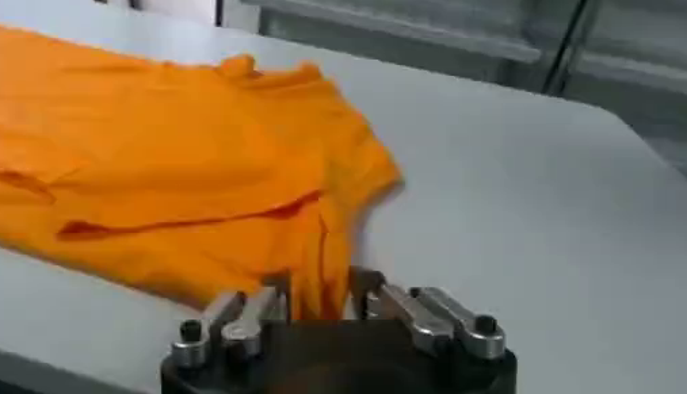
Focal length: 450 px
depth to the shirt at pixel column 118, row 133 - 13.7 inches.
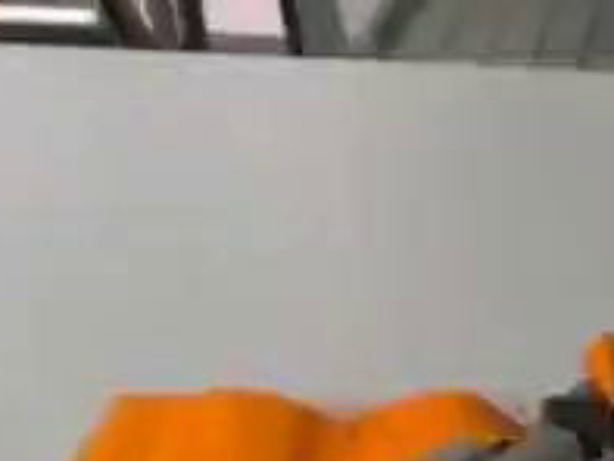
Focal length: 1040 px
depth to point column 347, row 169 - 12.5 inches.
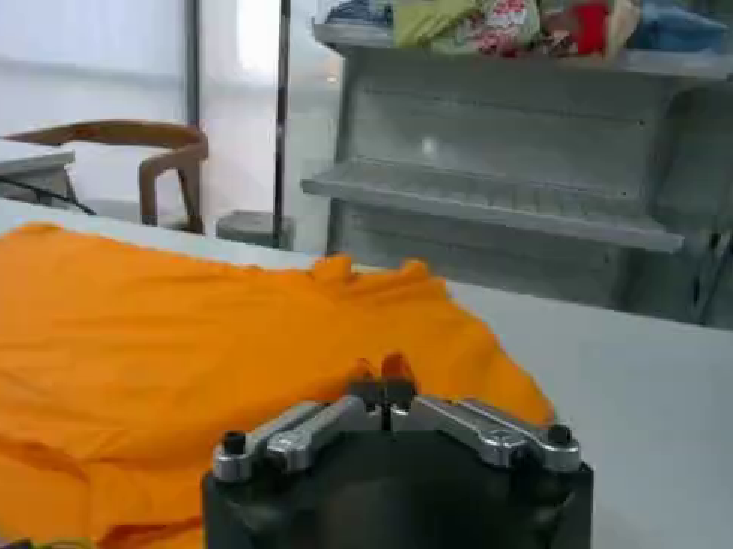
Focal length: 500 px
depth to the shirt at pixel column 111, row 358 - 12.9 inches.
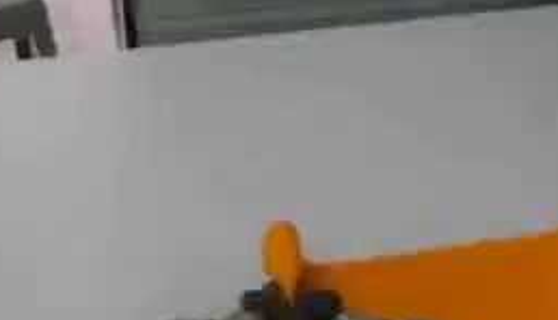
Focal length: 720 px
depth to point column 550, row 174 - 12.0 inches.
